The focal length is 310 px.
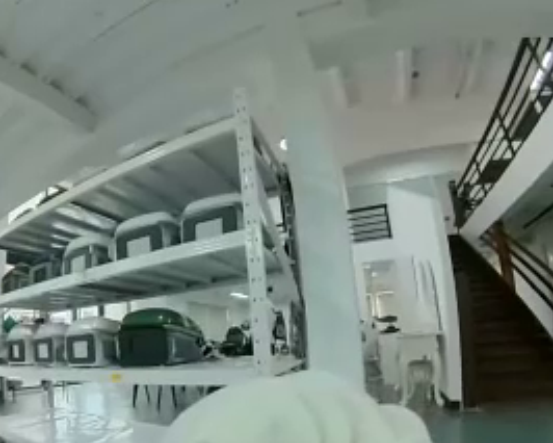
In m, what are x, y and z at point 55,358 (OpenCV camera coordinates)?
(-1.140, 0.657, 1.244)

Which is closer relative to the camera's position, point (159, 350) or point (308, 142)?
point (159, 350)

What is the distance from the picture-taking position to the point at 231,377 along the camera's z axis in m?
0.82

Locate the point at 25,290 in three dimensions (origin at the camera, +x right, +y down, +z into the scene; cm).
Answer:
(-122.9, 27.3, 122.0)

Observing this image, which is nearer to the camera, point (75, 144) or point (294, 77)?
point (294, 77)

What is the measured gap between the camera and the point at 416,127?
733.5 cm

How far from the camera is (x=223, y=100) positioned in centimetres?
200.0

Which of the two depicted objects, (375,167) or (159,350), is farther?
(375,167)

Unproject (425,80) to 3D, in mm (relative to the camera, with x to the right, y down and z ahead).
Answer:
(3240, -3166, 6810)

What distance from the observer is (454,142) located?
7.02 m

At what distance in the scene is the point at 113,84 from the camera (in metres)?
1.97

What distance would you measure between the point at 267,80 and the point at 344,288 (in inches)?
49.80

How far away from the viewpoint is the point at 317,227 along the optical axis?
1.38 metres

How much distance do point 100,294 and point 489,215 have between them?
18.420 ft

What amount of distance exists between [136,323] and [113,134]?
154.2 centimetres

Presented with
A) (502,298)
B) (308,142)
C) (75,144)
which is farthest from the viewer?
(502,298)

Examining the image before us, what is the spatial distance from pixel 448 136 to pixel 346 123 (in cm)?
232.4

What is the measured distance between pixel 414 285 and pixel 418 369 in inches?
54.15

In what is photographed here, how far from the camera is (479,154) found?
5569 mm

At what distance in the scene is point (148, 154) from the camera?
118.9 cm

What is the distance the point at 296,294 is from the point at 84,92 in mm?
1967

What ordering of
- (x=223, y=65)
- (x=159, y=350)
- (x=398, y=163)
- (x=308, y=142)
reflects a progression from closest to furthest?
(x=159, y=350) → (x=308, y=142) → (x=223, y=65) → (x=398, y=163)

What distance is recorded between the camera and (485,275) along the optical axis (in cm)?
480.4
